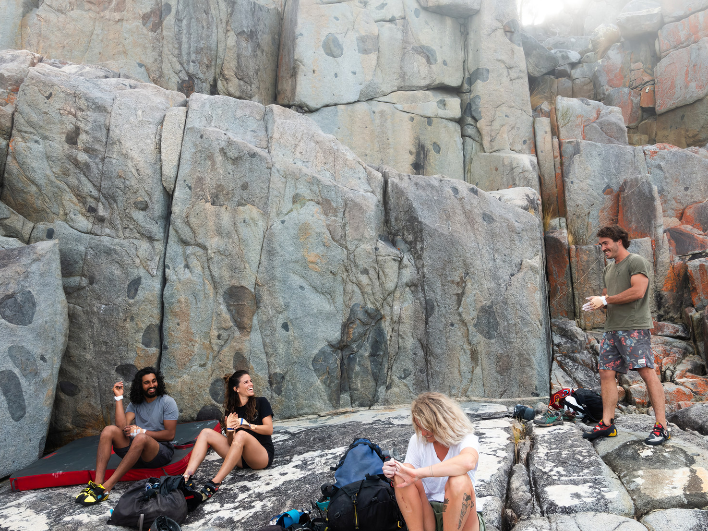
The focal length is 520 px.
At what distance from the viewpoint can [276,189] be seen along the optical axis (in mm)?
6335

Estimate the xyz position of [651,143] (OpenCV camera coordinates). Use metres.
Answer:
(6.94, -2.84, 12.14)

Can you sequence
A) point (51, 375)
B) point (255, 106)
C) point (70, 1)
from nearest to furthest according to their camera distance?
1. point (51, 375)
2. point (255, 106)
3. point (70, 1)

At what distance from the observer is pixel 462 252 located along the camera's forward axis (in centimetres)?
648

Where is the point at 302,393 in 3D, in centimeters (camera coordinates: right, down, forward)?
(-61, 150, 614)

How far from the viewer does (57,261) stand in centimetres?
566

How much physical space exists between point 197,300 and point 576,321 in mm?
5756

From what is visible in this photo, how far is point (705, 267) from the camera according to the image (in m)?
7.66

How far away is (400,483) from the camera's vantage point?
9.14 feet

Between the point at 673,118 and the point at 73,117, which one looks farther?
the point at 673,118

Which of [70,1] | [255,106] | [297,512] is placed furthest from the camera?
[70,1]

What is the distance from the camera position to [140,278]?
6107 millimetres

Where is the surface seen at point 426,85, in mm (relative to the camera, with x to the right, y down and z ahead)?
(1387, -3444, 9987)

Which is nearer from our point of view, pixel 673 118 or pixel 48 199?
pixel 48 199

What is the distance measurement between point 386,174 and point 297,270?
1.74 m

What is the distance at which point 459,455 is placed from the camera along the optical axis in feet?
9.23

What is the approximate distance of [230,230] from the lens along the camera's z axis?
20.4ft

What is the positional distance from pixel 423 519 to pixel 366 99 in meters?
8.12

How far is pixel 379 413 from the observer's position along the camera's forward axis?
6029 mm

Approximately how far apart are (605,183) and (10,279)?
896cm

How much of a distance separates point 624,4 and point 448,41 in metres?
11.2

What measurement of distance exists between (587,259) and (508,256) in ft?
8.21
